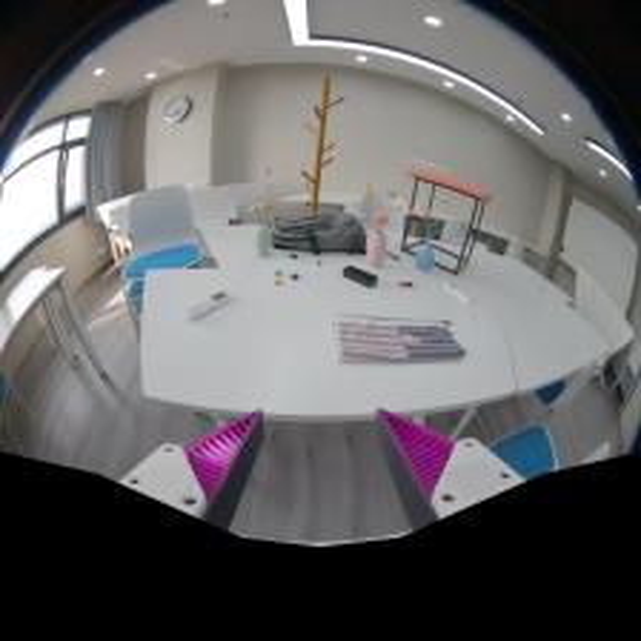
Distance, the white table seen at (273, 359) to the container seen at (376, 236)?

That's roughly 0.698m.

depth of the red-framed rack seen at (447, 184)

Looks like 0.901m.

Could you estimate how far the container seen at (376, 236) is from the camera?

It's roughly 0.987m from the lens.

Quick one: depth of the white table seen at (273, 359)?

Roughly 0.563m from the viewpoint.

